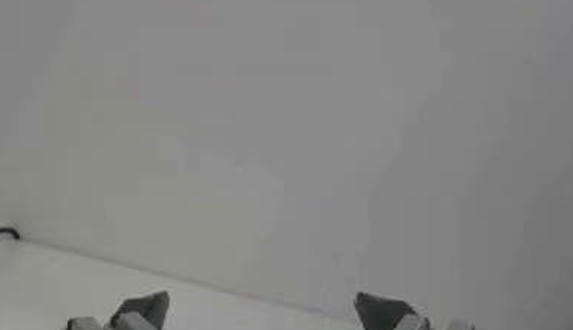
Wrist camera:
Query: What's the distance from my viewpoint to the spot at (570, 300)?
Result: approx. 52.3 cm
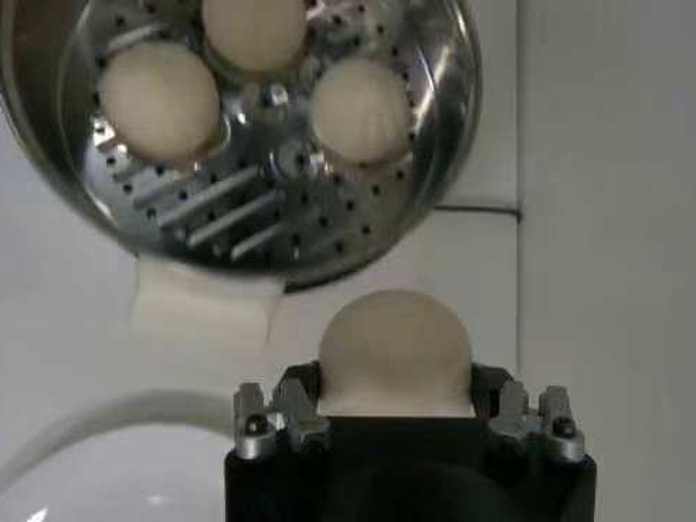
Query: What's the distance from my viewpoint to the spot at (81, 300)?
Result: approx. 45.5 cm
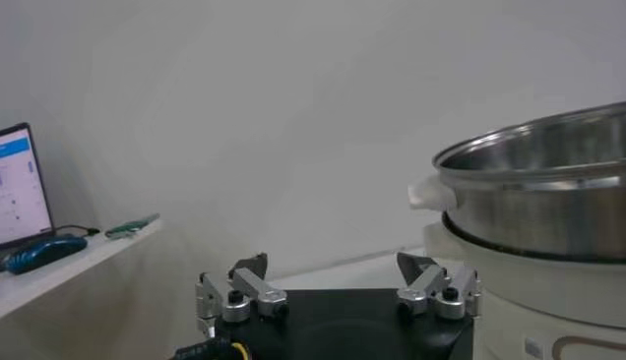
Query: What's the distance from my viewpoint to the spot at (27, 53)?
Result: approx. 70.5 cm
